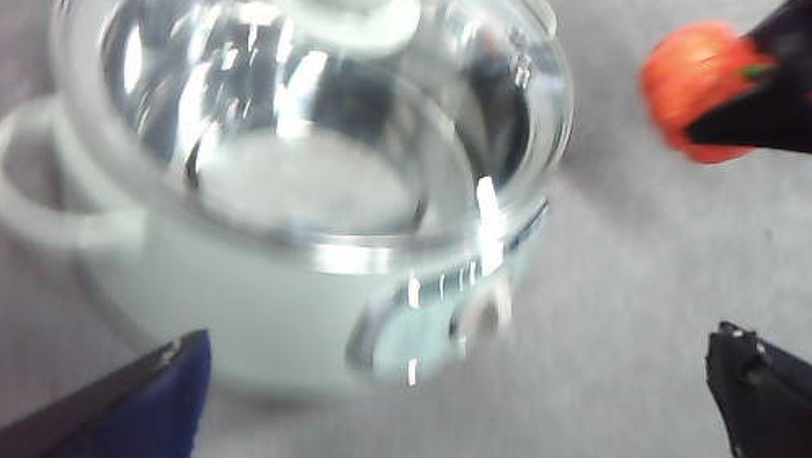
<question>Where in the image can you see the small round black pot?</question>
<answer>No small round black pot in view</answer>
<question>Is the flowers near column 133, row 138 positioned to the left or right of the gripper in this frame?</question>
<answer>Not in the image</answer>
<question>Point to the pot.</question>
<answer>column 280, row 251</answer>
